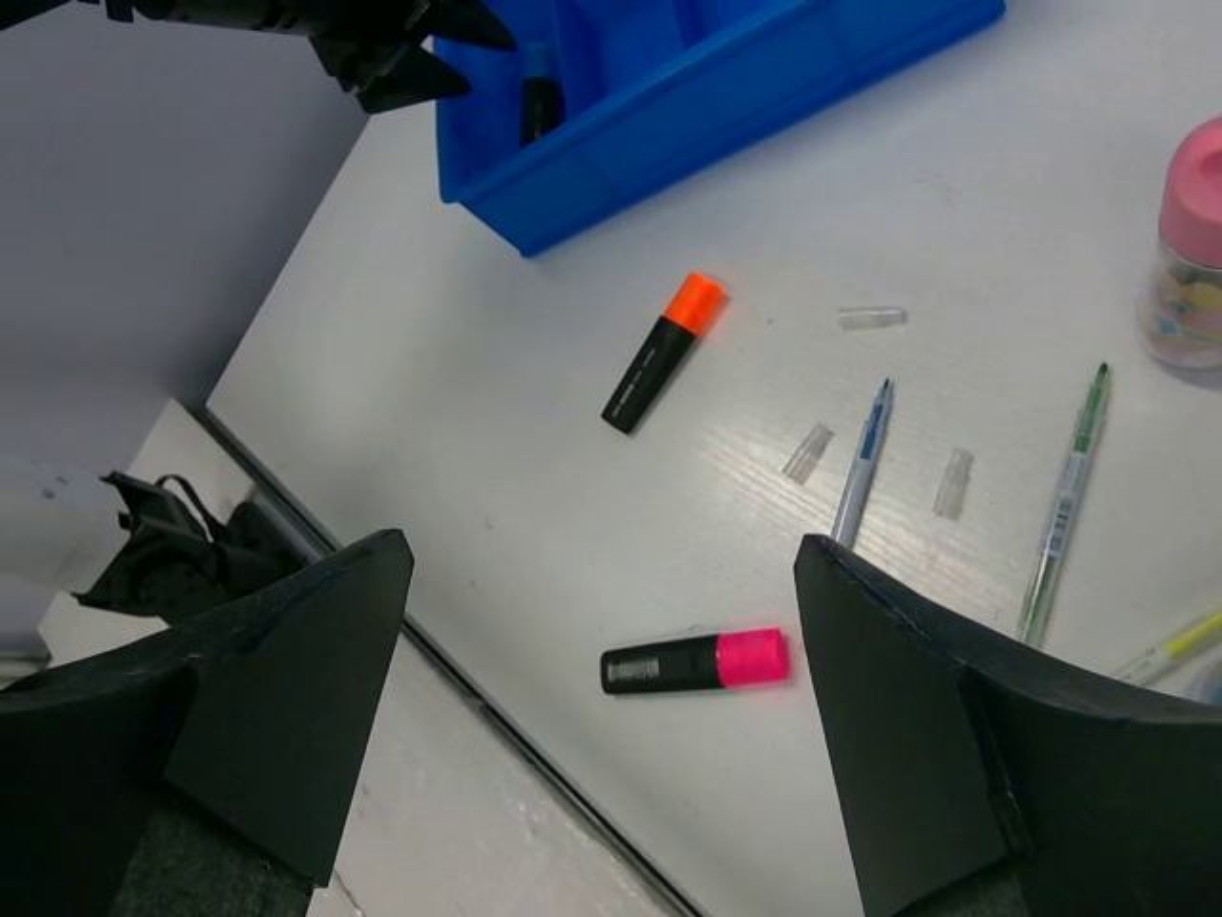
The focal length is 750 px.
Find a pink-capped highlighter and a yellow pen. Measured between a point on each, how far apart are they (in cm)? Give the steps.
Pink-capped highlighter: at (749, 658), depth ~ 36.7 cm
Yellow pen: at (1165, 658), depth ~ 29.6 cm
Difference in the image plane ~ 15.7 cm
Depth difference = 36.7 - 29.6 = 7.1 cm
Straight-line distance = sqrt(difference in the image plane**2 + depth difference**2) = sqrt(15.7**2 + 7.1**2) = 17.2 cm
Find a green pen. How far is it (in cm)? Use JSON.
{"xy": [1037, 606], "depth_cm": 32.4}
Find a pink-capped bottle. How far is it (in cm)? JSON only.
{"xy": [1180, 304], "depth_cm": 28.1}
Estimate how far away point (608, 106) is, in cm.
43.1
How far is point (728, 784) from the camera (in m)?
0.371
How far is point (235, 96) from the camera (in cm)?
67.0
